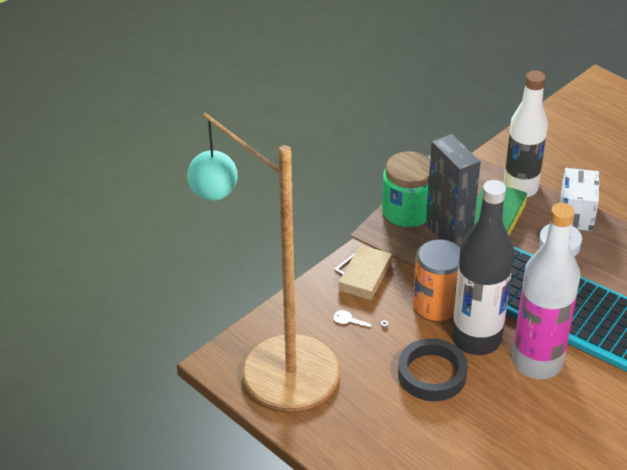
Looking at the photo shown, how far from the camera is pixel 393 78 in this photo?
3.689 m

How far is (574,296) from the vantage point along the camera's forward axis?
179.2 centimetres

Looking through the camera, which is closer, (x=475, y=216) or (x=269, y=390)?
(x=269, y=390)

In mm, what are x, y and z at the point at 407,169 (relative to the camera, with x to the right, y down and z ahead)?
(151, -106, 2079)

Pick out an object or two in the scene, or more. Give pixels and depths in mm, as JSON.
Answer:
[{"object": "bottle", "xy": [483, 277], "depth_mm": 1814}]

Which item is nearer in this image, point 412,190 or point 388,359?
point 388,359

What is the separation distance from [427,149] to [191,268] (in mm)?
751

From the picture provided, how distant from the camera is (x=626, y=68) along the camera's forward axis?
3.716 metres

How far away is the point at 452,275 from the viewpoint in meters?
1.908

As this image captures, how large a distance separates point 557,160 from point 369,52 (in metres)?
1.608

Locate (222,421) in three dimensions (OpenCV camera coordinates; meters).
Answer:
(-0.196, 0.405, 2.793)

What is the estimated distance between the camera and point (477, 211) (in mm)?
2113

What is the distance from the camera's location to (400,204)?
2089mm

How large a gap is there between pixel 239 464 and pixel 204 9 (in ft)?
5.642

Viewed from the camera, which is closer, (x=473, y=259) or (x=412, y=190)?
(x=473, y=259)

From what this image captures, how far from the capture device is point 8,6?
3973mm

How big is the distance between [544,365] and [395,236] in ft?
1.196

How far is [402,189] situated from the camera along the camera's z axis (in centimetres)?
207.0
